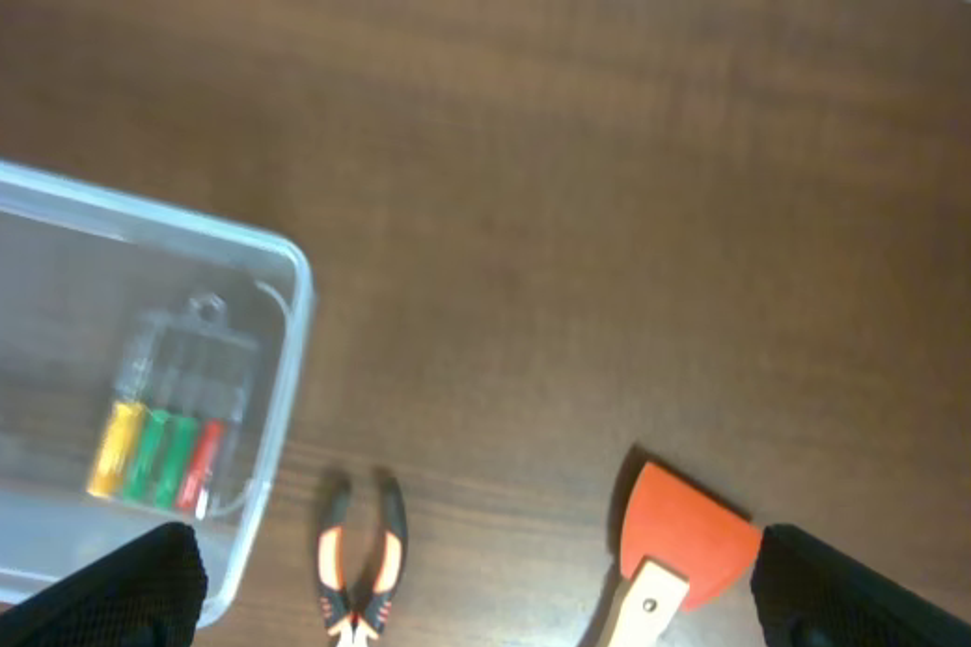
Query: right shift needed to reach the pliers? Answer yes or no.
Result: no
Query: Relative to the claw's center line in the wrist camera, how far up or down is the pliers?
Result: down: 24.5 centimeters
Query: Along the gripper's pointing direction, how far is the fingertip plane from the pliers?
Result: 18.9 centimeters
